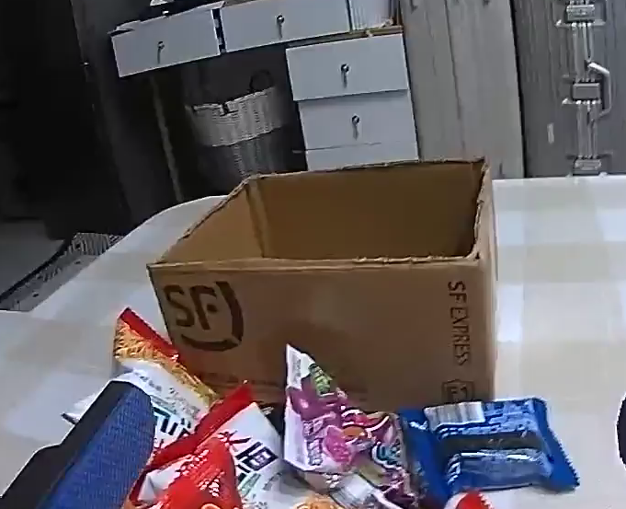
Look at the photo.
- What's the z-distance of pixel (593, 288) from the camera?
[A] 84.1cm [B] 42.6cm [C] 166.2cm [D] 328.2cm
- [B]
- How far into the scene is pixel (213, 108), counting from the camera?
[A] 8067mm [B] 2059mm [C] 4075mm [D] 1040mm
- [B]
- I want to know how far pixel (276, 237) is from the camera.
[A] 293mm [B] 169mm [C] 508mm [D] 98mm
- [C]
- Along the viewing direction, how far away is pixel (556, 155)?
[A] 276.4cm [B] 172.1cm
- [B]
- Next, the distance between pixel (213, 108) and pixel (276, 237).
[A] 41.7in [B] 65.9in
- [B]
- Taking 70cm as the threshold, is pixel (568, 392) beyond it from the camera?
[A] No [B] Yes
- [A]
